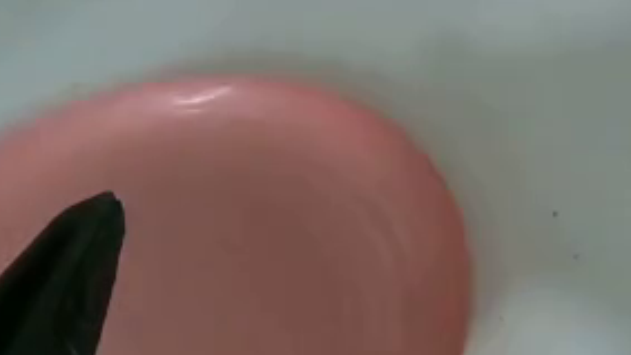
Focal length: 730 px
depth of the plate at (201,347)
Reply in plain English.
It's about 18.2 centimetres away.

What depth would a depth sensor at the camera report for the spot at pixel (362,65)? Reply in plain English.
Estimated at 23.6 centimetres.

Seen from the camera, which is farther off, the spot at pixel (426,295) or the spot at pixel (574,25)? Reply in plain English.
The spot at pixel (574,25).

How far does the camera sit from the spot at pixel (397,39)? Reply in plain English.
Around 24.0 centimetres.

